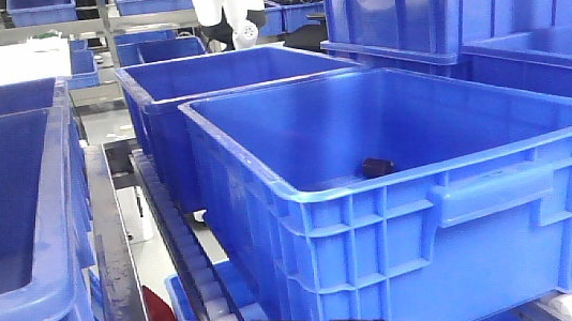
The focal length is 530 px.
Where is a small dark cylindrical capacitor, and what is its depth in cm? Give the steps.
Position in the image: (379, 166)
Endpoints: (361, 168), (393, 168)
Apparent span = 393 − 361 = 32 px
Real span ≈ 4.9 cm
Depth = focal length × real span / apparent span = 530 × 4.9 / 32 = 81.2 cm
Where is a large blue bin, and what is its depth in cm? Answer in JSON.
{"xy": [352, 249], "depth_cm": 36.3}
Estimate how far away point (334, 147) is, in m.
0.801
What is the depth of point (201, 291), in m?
0.573
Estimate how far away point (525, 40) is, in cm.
90.3
